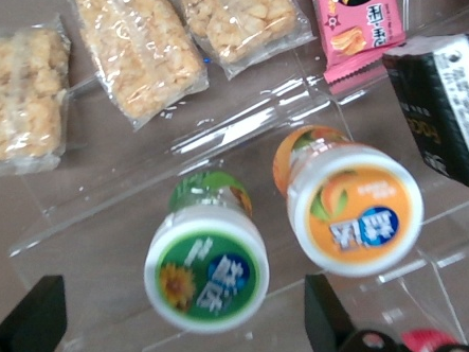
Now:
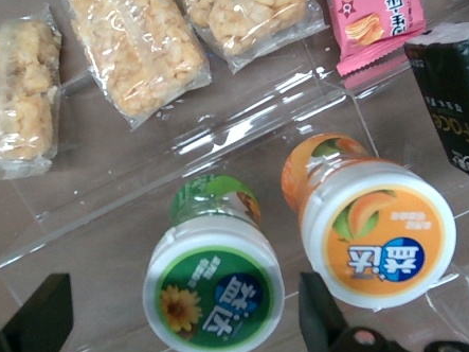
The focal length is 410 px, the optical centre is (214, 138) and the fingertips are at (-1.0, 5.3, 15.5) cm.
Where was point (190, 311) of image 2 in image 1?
[185, 287]
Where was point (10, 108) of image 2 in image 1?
[22, 109]
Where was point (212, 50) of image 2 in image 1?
[209, 58]
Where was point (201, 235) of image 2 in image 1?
[196, 219]
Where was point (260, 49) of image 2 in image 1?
[254, 57]
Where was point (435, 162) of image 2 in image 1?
[413, 162]
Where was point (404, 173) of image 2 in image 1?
[375, 153]
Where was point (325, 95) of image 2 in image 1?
[313, 100]
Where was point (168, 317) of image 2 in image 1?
[166, 292]
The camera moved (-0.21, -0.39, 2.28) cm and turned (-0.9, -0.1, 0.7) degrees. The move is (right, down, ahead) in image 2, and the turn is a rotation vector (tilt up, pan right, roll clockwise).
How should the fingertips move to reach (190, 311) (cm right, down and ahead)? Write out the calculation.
Match in image 1: (185, 287)
Lens distortion: small
With the camera's turn undone = (185, 287) rotated by (0.9, 0.1, -0.7) degrees = (188, 280)
Parallax in y = 280 - 311 = -31 px
Pixels from centre = 280 - 138 = 142 px
Depth = (focal length · move down - pixels from centre · move ahead) / parallax = (410 · (-0.39) - 142 · 2.28) / (-31) = (-159.9 - 323.76) / (-31) = -483.66 / (-31) = 15.6 cm
Right of the camera = (x - centre x) · depth / focal length = (190 - 214) · 15.6 / 410 = -0.9 cm
Down from the camera = (y - centre y) · depth / focal length = (311 - 138) · 15.6 / 410 = 6.6 cm
From the fingertips = (right, down, depth) - fingertips = (-0.9, 6.6, 15.6) - (-1.0, 5.3, 15.5) = (0.1, 1.3, 0.1) cm
Between the fingers? maybe
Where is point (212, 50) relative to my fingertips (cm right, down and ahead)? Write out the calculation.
Match in image 1: (209, 58)
Lens distortion: small
With the camera's turn undone = (209, 58) rotated by (0.9, 0.1, -0.7) degrees = (209, 51)
Parallax in x = 209 - 212 = -3 px, too small to triangulate
Depth by eye ≈ 29.2 cm
Right of the camera = (x - centre x) · depth / focal length = (212 - 214) · 29.2 / 410 = -0.1 cm
Down from the camera = (y - centre y) · depth / focal length = (50 - 138) · 29.2 / 410 = -6.3 cm
From the fingertips = (right, down, depth) - fingertips = (-0.1, -6.3, 29.2) - (-1.0, 5.3, 15.5) = (0.9, -11.6, 13.7) cm
Between the fingers? no
